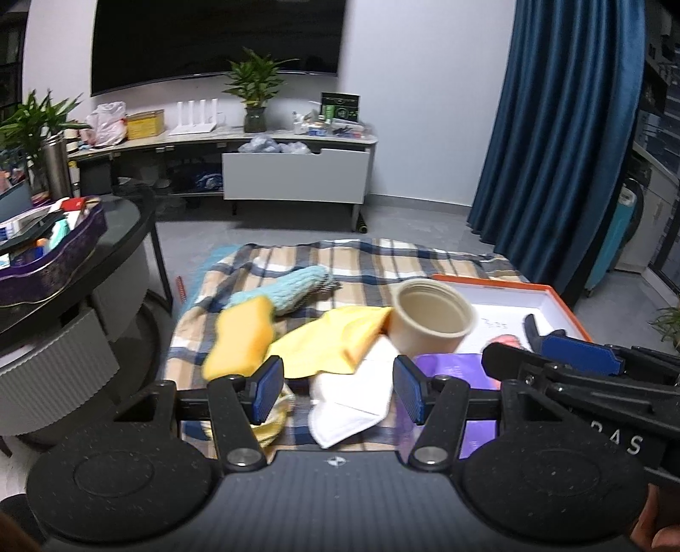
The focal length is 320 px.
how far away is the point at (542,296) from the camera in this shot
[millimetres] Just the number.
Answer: 472
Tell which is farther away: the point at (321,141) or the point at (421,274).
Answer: point at (321,141)
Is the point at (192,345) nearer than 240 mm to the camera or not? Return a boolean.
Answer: False
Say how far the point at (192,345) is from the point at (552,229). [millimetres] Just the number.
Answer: 1330
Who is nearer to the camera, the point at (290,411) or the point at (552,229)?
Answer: point at (290,411)
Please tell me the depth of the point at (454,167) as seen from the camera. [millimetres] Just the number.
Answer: 1705
